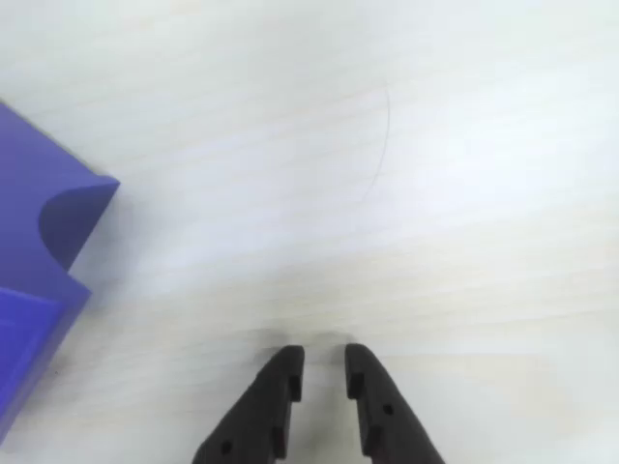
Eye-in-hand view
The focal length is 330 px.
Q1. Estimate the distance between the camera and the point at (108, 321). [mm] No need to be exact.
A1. 120 millimeters.

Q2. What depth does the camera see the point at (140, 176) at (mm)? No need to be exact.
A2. 116 millimeters.

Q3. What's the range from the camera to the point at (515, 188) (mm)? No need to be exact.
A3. 103 millimeters.

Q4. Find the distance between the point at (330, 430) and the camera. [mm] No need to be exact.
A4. 111 millimeters.

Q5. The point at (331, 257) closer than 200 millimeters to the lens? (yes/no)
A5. Yes.

